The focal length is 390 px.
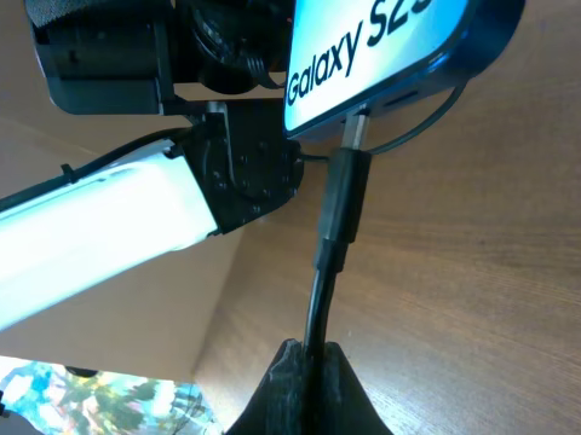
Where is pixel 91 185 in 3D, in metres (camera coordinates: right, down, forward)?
(-0.107, -0.017, 0.218)

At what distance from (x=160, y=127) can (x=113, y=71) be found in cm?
67.0

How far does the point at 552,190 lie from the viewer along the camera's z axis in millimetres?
330

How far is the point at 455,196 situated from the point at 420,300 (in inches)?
4.76

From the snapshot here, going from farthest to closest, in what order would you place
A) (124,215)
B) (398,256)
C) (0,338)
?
(0,338), (398,256), (124,215)

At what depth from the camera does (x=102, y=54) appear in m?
0.199

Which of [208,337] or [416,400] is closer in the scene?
[416,400]

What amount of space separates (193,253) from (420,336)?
1.972 feet

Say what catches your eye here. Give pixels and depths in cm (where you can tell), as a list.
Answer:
- charger plug (341, 198): 8.3 cm
- black charger cable (320, 302)

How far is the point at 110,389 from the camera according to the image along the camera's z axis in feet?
7.693

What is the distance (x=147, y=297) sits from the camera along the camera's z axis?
0.849 m

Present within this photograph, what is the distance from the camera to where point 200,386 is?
0.834 meters

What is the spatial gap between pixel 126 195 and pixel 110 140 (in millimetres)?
654

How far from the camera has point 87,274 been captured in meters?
0.224

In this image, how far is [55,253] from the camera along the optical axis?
0.216 m

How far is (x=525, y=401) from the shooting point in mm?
293

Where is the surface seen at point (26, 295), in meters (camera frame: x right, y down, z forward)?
(-0.140, 0.042, 0.218)

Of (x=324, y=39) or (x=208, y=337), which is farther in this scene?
(x=208, y=337)
